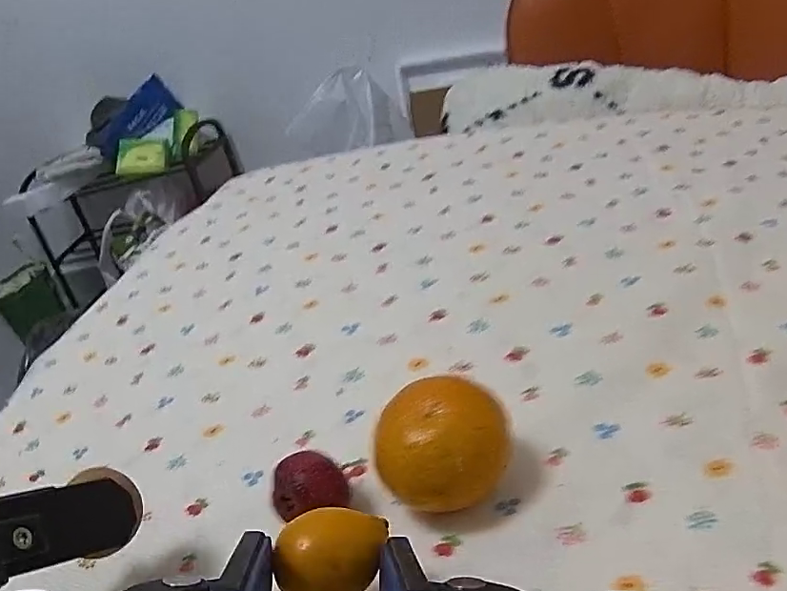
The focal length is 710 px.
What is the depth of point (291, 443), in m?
0.249
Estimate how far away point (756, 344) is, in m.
0.214
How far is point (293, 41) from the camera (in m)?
1.635
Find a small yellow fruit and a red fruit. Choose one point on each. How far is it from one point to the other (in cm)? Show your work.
Small yellow fruit: pixel (328, 549), depth ≈ 13.3 cm
Red fruit: pixel (307, 480), depth ≈ 20.2 cm
Offset in the image plane ≈ 0.7 cm
Depth offset = 20.2 - 13.3 = 6.9 cm
Total distance = √(offset in the image plane² + depth offset²) = √(0.7² + 6.9²) = 6.9 cm
